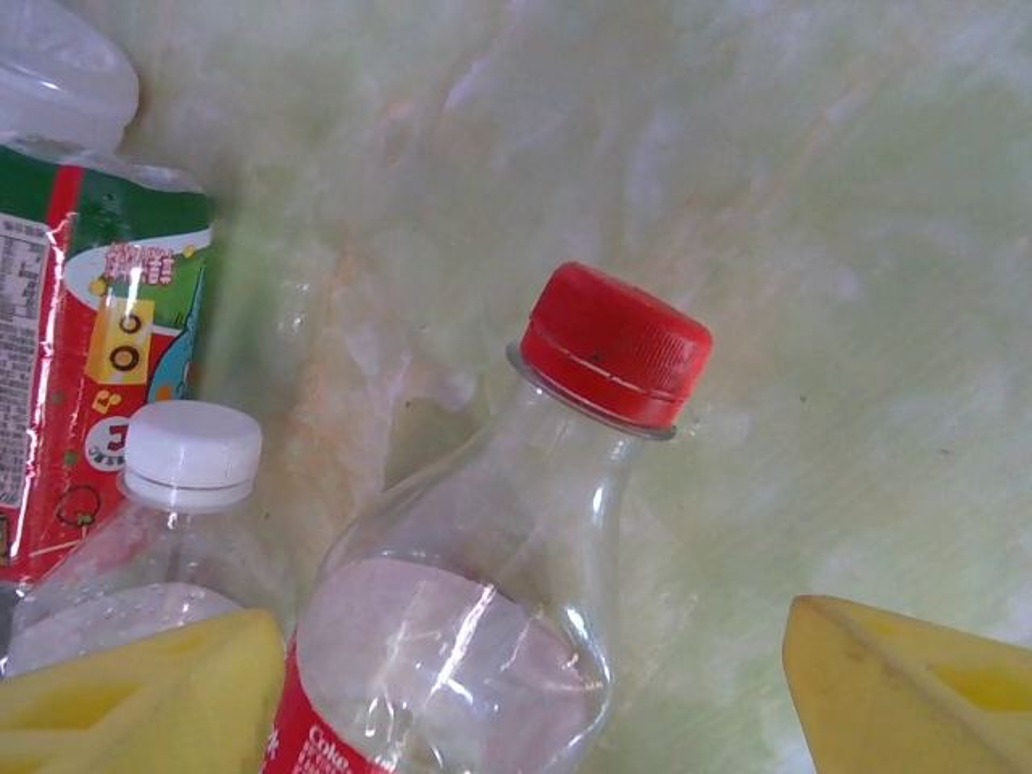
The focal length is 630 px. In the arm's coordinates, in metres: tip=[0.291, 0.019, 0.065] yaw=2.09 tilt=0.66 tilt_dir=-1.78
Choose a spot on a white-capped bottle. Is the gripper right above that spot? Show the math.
White-capped bottle: pixel (176, 484)
Going straight down, the gripper lands at: (653, 547)
Error right in the picture: about -0.105 m
Error up in the picture: about 0.014 m
Picture right, in the arm's axes = (cos(yaw), sin(yaw)) = (cos(2.09), sin(2.09)) = (-0.496, 0.868)
Picture up, in the arm's axes = (-sin(yaw), cos(yaw)) = (-0.868, -0.496)
Move = error right * picture right + error up * picture up = -0.105 * (-0.496, 0.868) + 0.014 * (-0.868, -0.496) = (0.040, -0.098) m
Target = tip + move = (0.291, 0.019) + (0.040, -0.098) = (0.331, -0.079) m
Length of the move = sqrt(0.040^2 + (-0.098)^2) = 0.106 m
Lined up (within 0.02 m)? 0.106 >= 0.02, so no
